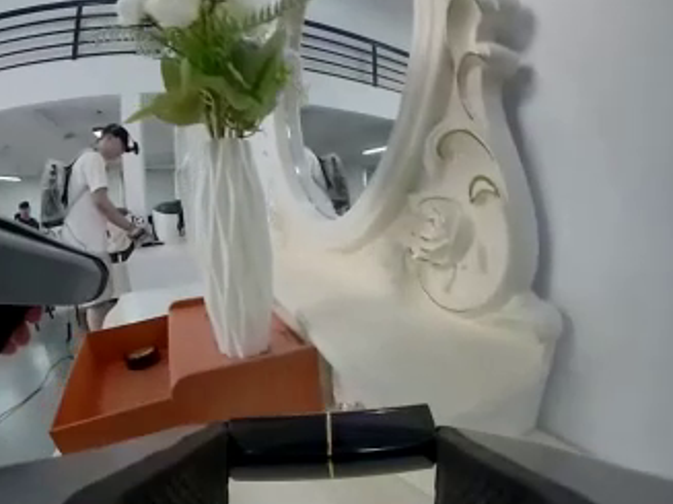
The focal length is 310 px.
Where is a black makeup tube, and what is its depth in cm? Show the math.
Position in the image: (373, 435)
Edges: (330, 412), (335, 476)
Apparent size = sqrt((335 - 330)^2 + (476 - 412)^2) = 64 px
Physical size ≈ 1.7 cm
Distance from the camera = focal length * physical size / apparent size = 310 * 1.7 / 64 = 8.2 cm
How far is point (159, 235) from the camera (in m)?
2.643
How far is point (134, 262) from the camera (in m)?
1.424
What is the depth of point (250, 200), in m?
0.266
